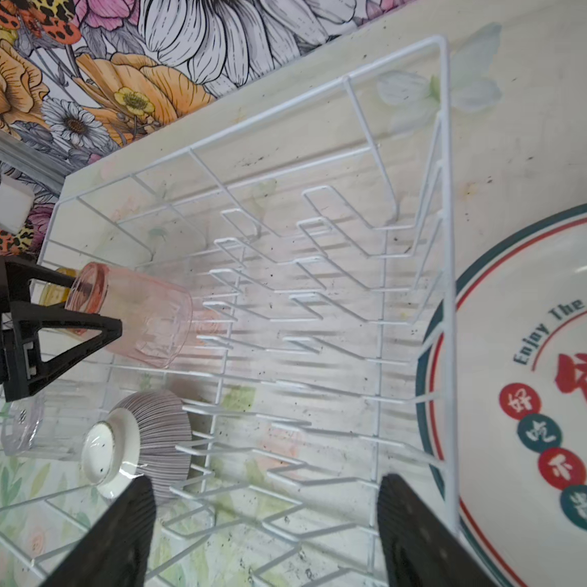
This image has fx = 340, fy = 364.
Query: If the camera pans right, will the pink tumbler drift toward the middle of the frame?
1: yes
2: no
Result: 2: no
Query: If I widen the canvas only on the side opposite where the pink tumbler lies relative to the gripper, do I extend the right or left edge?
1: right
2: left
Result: 1: right
